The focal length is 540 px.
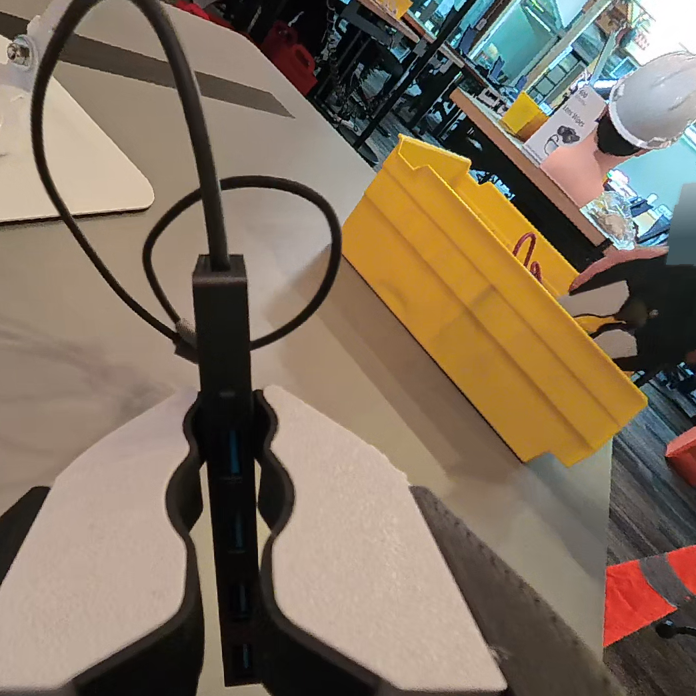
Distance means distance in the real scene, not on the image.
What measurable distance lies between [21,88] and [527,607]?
39.4 cm

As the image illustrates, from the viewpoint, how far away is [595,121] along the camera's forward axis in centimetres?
194.1

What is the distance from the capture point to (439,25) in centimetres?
528.9

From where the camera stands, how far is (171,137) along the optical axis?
0.453 meters

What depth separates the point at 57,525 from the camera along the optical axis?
0.074m

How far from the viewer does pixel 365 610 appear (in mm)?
69

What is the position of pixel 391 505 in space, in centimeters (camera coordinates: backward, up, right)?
(-9.0, -2.7, 0.6)

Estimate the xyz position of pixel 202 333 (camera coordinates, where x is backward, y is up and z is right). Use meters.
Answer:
(-0.100, 0.002, -0.028)

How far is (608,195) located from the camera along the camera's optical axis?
7.099ft

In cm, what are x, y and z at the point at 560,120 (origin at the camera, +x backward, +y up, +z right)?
(-200.2, 66.7, 61.4)

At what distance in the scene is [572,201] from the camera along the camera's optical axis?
1835mm

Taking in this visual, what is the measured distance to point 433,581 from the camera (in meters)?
0.076

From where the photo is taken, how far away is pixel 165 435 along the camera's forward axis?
10.0 centimetres

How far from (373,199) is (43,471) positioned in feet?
1.295
